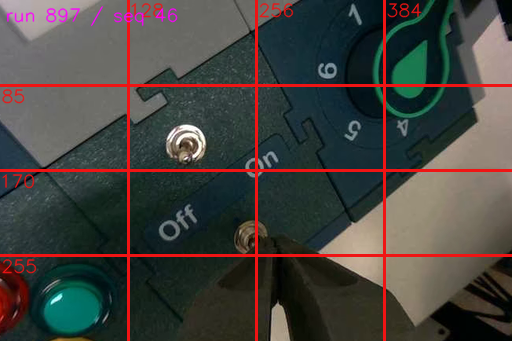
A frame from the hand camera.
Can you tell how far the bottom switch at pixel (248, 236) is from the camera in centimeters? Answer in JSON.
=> {"answer_cm": 16.3}
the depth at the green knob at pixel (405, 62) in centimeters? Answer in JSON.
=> {"answer_cm": 14.9}
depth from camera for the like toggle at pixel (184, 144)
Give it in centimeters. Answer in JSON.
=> {"answer_cm": 14.4}
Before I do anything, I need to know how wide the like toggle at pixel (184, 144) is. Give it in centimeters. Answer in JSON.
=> {"answer_cm": 1.7}
